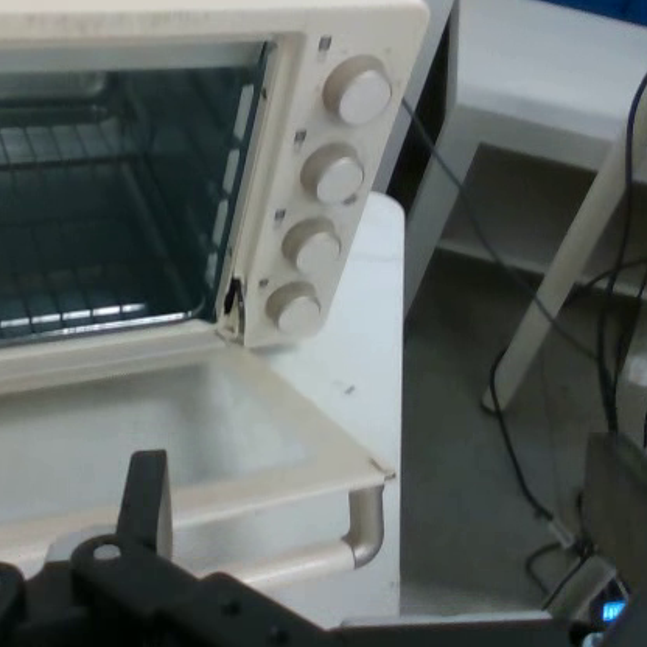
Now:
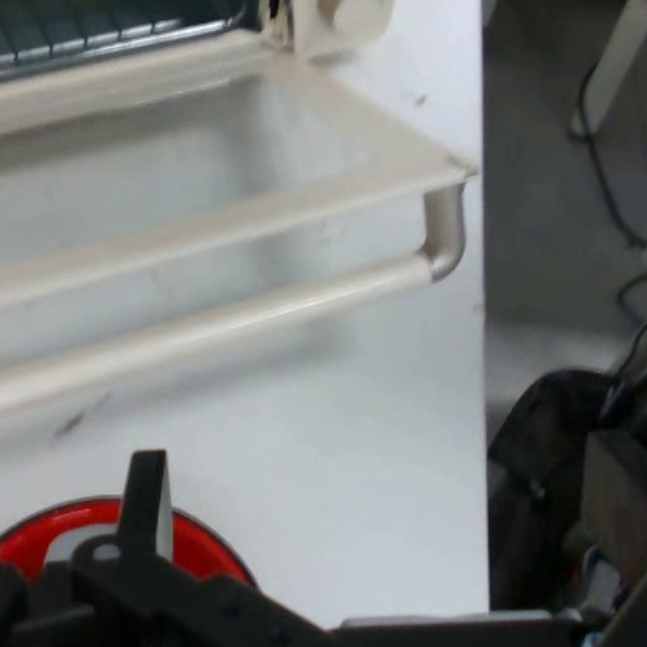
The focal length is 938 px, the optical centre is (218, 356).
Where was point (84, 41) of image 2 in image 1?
[60, 318]
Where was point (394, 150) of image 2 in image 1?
[326, 447]
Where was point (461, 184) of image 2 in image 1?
[381, 485]
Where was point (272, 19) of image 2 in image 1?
[226, 314]
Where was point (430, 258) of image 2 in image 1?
[353, 546]
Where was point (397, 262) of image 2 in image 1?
[325, 547]
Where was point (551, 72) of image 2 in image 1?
[466, 350]
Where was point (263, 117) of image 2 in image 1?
[212, 395]
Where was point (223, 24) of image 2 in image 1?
[183, 315]
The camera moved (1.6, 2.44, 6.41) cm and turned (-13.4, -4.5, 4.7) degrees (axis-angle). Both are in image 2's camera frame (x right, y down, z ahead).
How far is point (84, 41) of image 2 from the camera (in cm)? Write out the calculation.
In image 1: (60, 318)
Lens distortion: small
Without the rotation = (60, 318) rotated by (13.4, 4.5, -4.7) degrees = (119, 104)
Parallax in y = 104 - 41 = 63 px
Pixels from centre = 104 - 356 = -252 px
Depth = (focal length × move down - pixels from centre × move ahead) / parallax = (938 × 2.44 - (-252) × 6.41) / 63 = (2288.72 - (-1615.32)) / 63 = 3904.04 / 63 = 62.0 cm
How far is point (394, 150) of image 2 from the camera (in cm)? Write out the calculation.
In image 1: (326, 447)
Lens distortion: small
Without the rotation = (326, 447) rotated by (13.4, 4.5, -4.7) degrees = (401, 214)
Parallax in y = 214 - 150 = 64 px
Pixels from centre = 214 - 356 = -142 px
Depth = (focal length × move down - pixels from centre × move ahead) / parallax = (938 × 2.44 - (-142) × 6.41) / 64 = (2288.72 - (-910.22)) / 64 = 3198.94 / 64 = 50.0 cm
